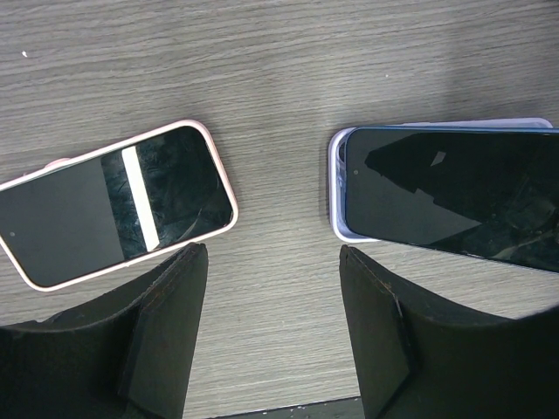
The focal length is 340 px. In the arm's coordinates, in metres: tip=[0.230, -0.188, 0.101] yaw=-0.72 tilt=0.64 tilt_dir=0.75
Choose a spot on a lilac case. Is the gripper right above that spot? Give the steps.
Lilac case: pixel (336, 166)
Going straight down, the gripper lands at: (263, 207)
Error right in the picture ≈ 0.048 m
Error up in the picture ≈ 0.029 m
Picture right, in the arm's axes = (cos(yaw), sin(yaw)) = (cos(-0.72), sin(-0.72)) = (0.752, -0.659)
Picture up, in the arm's axes = (-sin(yaw), cos(yaw)) = (0.659, 0.752)
Move = error right · picture right + error up · picture up = 0.048 · (0.752, -0.659) + 0.029 · (0.659, 0.752) = (0.055, -0.010) m
New position = tip + move = (0.230, -0.188) + (0.055, -0.010) = (0.285, -0.198) m
Length of the move = √(0.055² + (-0.010)²) = 0.056 m
Lined up (within 0.02 m)? 0.056 ≥ 0.02, so no
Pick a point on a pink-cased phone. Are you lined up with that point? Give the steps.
Pink-cased phone: pixel (58, 165)
Going straight down, the gripper lands at: (263, 207)
Error right in the picture ≈ -0.125 m
Error up in the picture ≈ 0.032 m
Picture right, in the arm's axes = (cos(yaw), sin(yaw)) = (cos(-0.72), sin(-0.72)) = (0.752, -0.659)
Picture up, in the arm's axes = (-sin(yaw), cos(yaw)) = (0.659, 0.752)
Move = error right · picture right + error up · picture up = -0.125 · (0.752, -0.659) + 0.032 · (0.659, 0.752) = (-0.073, 0.106) m
New position = tip + move = (0.230, -0.188) + (-0.073, 0.106) = (0.157, -0.082) m
Length of the move = √((-0.073)² + 0.106²) = 0.129 m
Lined up (within 0.02 m)? 0.129 ≥ 0.02, so no
